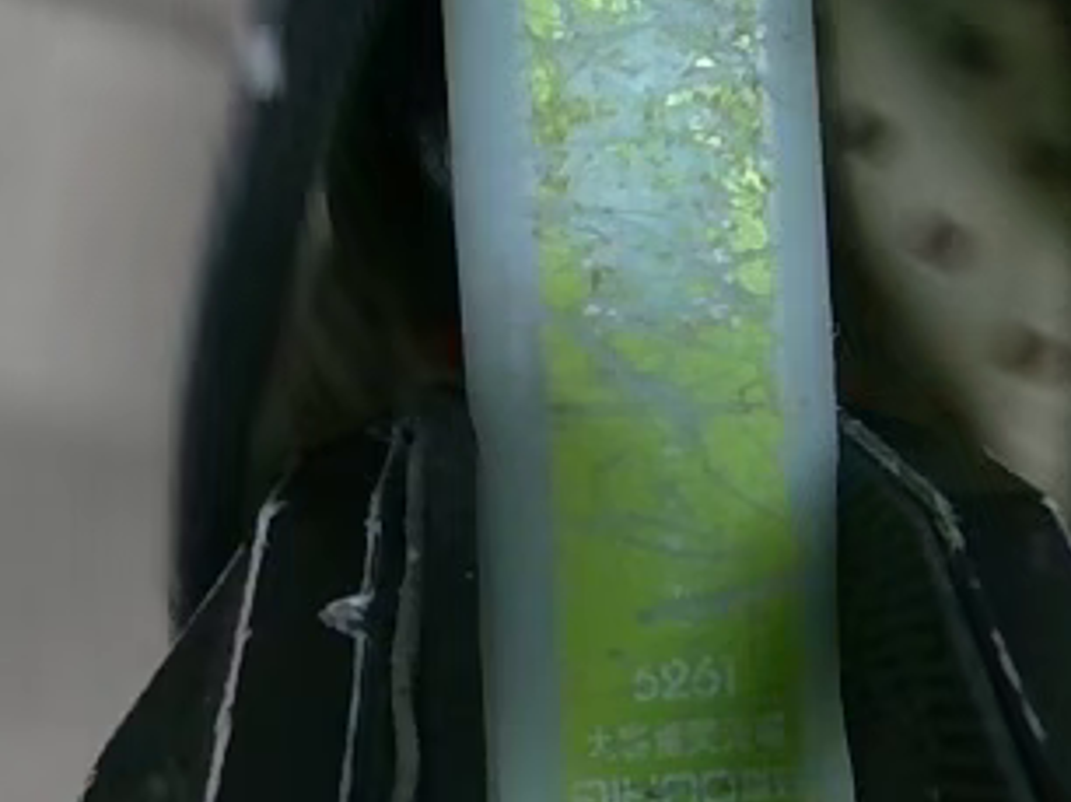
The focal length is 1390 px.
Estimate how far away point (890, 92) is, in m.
0.11
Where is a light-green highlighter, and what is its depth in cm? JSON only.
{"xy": [652, 344], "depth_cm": 8.7}
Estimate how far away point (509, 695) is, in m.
0.09
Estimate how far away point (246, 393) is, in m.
0.10
